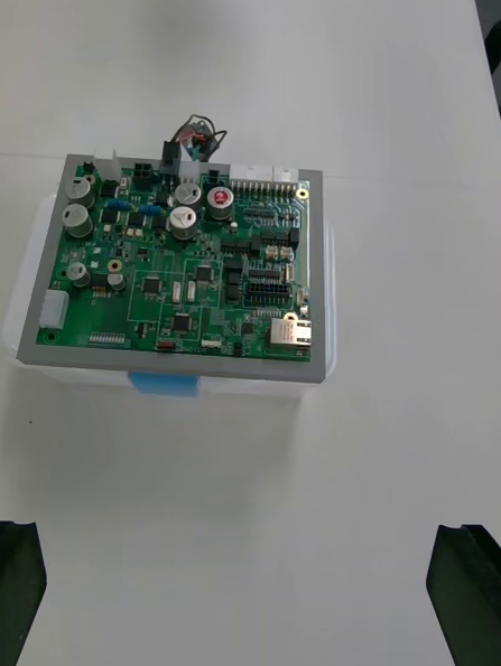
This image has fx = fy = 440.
the board @ column 181, row 262 distance to camera (inches): 11.6
the surface at column 354, row 385 z-depth (inches): 16.5
the board @ column 181, row 262–the surface at column 119, row 412 distance (inches): 7.0
distance from camera to the surface at column 110, row 656 (inches): 13.2
the surface at column 110, row 656 to the surface at column 87, row 516 dist (inches): 4.1
camera range to the surface at column 484, row 424 (inches): 16.1
sensor-to-surface at column 119, row 412 distance (inches): 15.8
